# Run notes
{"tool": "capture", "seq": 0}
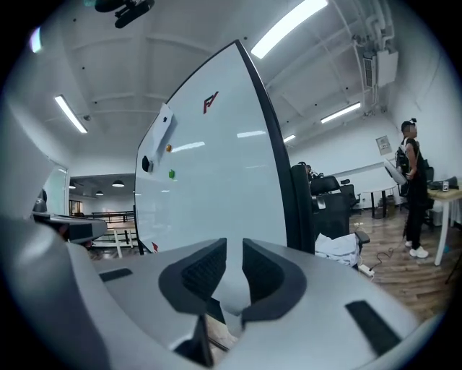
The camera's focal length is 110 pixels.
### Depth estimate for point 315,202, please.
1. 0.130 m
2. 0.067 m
1

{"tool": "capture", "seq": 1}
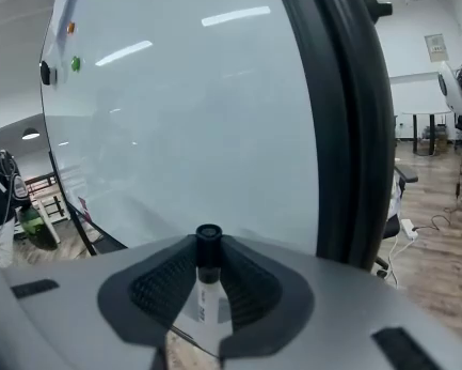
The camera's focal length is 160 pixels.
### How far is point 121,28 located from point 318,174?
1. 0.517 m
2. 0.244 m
2

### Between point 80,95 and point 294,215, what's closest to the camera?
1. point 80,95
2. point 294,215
2

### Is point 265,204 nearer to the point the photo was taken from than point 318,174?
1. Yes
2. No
2

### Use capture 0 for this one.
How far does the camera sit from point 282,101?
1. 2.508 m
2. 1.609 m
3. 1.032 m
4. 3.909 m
1

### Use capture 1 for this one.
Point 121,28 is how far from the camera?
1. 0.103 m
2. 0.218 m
1

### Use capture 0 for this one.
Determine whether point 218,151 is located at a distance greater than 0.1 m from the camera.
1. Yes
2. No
1

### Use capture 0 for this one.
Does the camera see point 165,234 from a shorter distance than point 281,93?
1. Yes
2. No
1

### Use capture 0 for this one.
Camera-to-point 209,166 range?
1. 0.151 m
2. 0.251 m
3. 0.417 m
2

